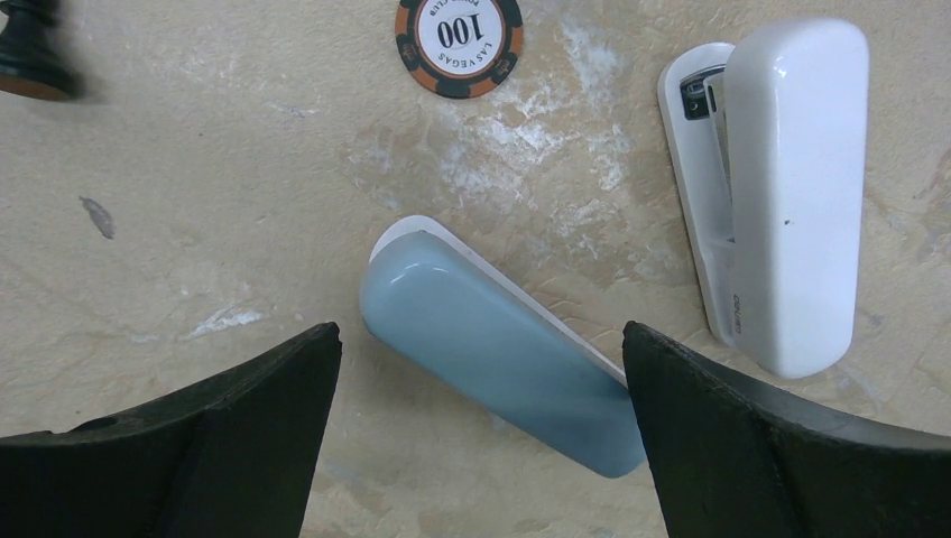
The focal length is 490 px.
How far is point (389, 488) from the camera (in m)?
0.18
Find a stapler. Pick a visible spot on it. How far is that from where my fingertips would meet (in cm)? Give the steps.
Where the fingertips would meet: pixel (478, 362), depth ≈ 14.8 cm
Stapler: pixel (790, 191), depth ≈ 12.3 cm
Ahead = object depth − fingertip depth = 12.3 − 14.8 = -2.5 cm
Right of the fingertips ≈ 7.9 cm
Down from the fingertips ≈ -4.8 cm
Straight-line distance = √(ahead² + right² + down²) = √((-2.5)² + 7.9² + (-4.8)²) = 9.6 cm
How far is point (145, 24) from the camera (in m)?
0.14
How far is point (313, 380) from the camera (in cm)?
12.3
